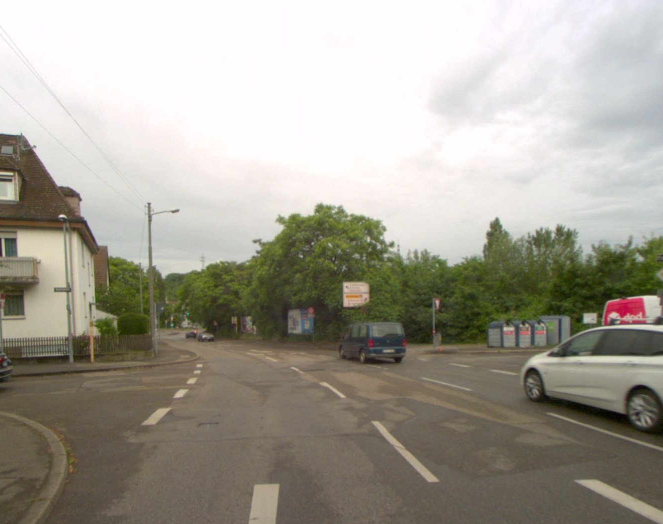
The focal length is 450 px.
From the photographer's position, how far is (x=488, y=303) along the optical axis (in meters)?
36.5

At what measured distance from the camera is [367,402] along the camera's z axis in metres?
10.0

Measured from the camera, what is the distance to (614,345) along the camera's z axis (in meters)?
7.80

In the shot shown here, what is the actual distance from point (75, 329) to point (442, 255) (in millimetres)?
34800

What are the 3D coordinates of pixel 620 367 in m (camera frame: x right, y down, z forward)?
(4.59, 1.71, 7.49)

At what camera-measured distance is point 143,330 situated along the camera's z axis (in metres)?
28.9

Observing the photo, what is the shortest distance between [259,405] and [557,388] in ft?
19.6

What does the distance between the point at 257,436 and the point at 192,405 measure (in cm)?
349

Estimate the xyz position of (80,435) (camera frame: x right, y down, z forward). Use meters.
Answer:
(-4.22, 2.87, 6.92)

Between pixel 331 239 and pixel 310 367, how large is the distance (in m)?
17.3

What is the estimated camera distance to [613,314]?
19.3 metres

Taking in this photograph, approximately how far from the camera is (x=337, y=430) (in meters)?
7.18

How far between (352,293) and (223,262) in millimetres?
41431

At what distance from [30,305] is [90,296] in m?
5.57

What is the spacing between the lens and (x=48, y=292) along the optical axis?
70.2 ft

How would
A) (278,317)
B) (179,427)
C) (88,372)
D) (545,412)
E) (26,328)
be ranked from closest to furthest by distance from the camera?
(179,427) < (545,412) < (88,372) < (26,328) < (278,317)

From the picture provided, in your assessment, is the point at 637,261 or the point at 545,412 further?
the point at 637,261

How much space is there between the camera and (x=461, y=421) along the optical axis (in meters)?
8.06

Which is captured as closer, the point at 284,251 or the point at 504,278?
the point at 284,251

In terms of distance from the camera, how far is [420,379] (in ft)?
47.8

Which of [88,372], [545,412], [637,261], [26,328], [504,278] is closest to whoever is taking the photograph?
[545,412]

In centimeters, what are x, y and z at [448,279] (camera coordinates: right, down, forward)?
(1045, 177, 4259)

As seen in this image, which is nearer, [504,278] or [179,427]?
[179,427]
